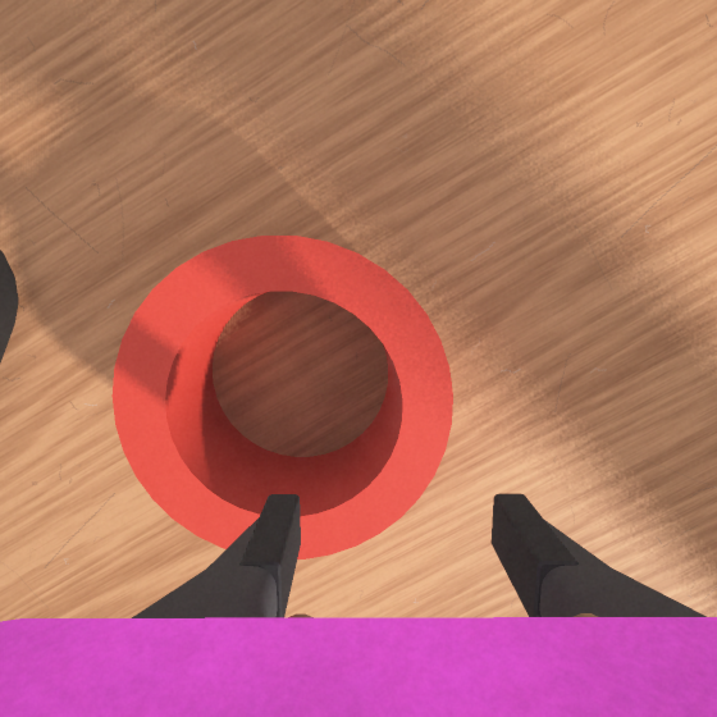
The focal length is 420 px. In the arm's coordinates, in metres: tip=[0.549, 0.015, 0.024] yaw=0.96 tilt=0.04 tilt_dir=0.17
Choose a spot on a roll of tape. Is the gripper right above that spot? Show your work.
Roll of tape: at (240, 471)
Spot straight below the gripper: (386, 471)
Error right in the picture ≈ -0.054 m
Error up in the picture ≈ -0.010 m
Picture right, in the arm's axes = (cos(yaw), sin(yaw)) = (cos(0.96), sin(0.96)) = (0.574, 0.819)
Picture up, in the arm's axes = (-sin(yaw), cos(yaw)) = (-0.819, 0.574)
Move = error right · picture right + error up · picture up = -0.054 · (0.574, 0.819) + (-0.010) · (-0.819, 0.574) = (-0.023, -0.050) m
Goal = tip + move = (0.549, 0.015) + (-0.023, -0.050) = (0.526, -0.035) m
Length of the move = √((-0.023)² + (-0.050)²) = 0.055 m
Lined up (within 0.02 m)? 0.055 ≥ 0.02, so no
